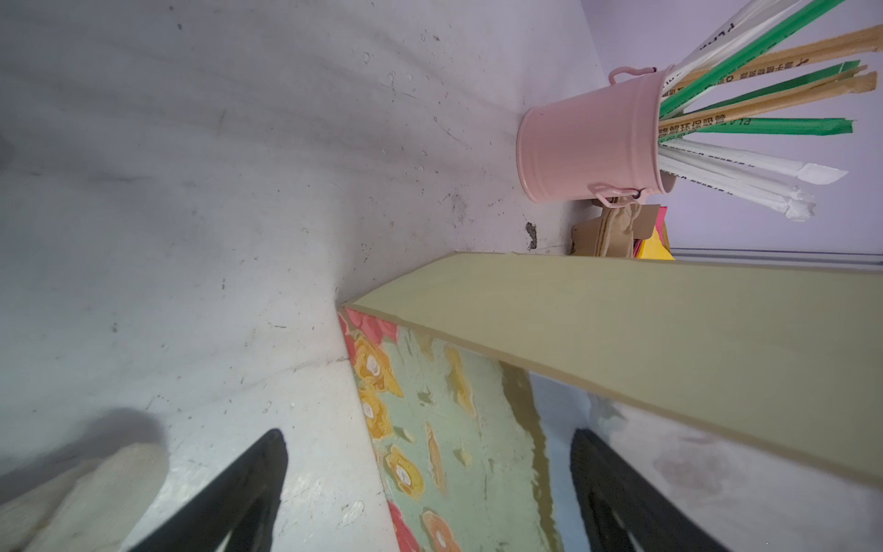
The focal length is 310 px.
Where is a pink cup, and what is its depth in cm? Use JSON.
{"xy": [587, 148], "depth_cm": 25.8}
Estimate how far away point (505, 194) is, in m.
0.297
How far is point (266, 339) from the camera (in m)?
0.161
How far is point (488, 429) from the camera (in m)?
0.120
